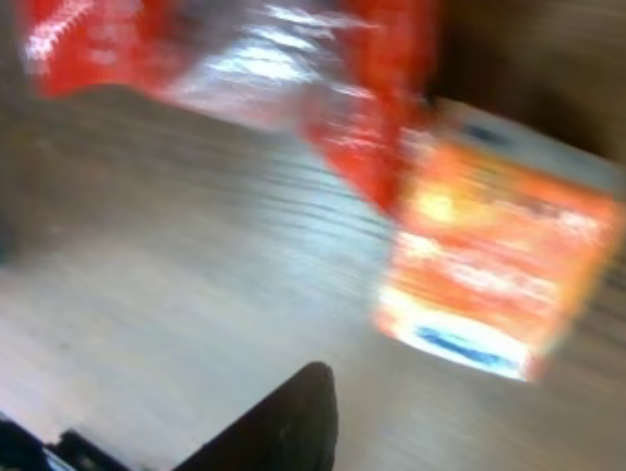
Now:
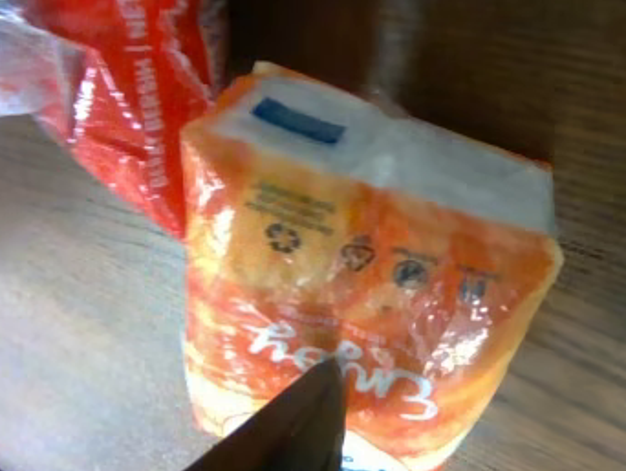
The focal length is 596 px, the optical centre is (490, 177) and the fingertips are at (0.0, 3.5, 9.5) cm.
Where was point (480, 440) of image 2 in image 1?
[570, 339]
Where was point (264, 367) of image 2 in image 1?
[450, 283]
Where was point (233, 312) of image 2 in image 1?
[442, 244]
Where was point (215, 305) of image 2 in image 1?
[431, 239]
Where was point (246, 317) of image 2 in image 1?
[449, 247]
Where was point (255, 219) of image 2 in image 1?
[468, 186]
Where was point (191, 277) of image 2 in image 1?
[414, 224]
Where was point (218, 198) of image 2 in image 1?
[448, 177]
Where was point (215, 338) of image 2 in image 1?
[423, 262]
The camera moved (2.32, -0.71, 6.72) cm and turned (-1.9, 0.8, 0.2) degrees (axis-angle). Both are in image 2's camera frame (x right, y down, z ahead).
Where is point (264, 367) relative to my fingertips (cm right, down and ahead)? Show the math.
Match in image 1: (450, 283)
Lens distortion: small
Without the rotation = (450, 283) rotated by (1.9, -0.8, -0.2) degrees = (442, 263)
Parallax in x = 442 - 264 = 178 px
Pixels from centre = 442 - 490 = -48 px
Depth = (focal length * move right - pixels from centre * move ahead) / parallax = (596 * 2.32 - (-48) * 6.72) / 178 = (1382.72 - (-322.56)) / 178 = 1705.28 / 178 = 9.6 cm
Right of the camera = (x - centre x) * depth / focal length = (264 - 490) * 9.6 / 596 = -3.6 cm
Down from the camera = (y - centre y) * depth / focal length = (367 - 177) * 9.6 / 596 = 3.1 cm
Offset = (right, down, depth) - fingertips = (-3.6, 3.1, 9.6) - (0.0, 3.5, 9.5) = (-3.6, -0.4, 0.1) cm
Would the fingertips close on that exact spot? maybe
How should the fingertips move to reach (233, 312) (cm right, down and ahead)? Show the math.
Match in image 1: (442, 244)
Lens distortion: small
Without the rotation = (442, 244) rotated by (1.9, -0.8, -0.2) degrees = (434, 224)
Parallax in x = 434 - 233 = 201 px
Pixels from centre = 434 - 490 = -56 px
Depth = (focal length * move right - pixels from centre * move ahead) / parallax = (596 * 2.32 - (-56) * 6.72) / 201 = (1382.72 - (-376.32)) / 201 = 1759.04 / 201 = 8.8 cm
Right of the camera = (x - centre x) * depth / focal length = (233 - 490) * 8.8 / 596 = -3.8 cm
Down from the camera = (y - centre y) * depth / focal length = (312 - 177) * 8.8 / 596 = 2.0 cm
Offset = (right, down, depth) - fingertips = (-3.8, 2.0, 8.8) - (0.0, 3.5, 9.5) = (-3.8, -1.5, -0.7) cm
Would the fingertips close on that exact spot? maybe
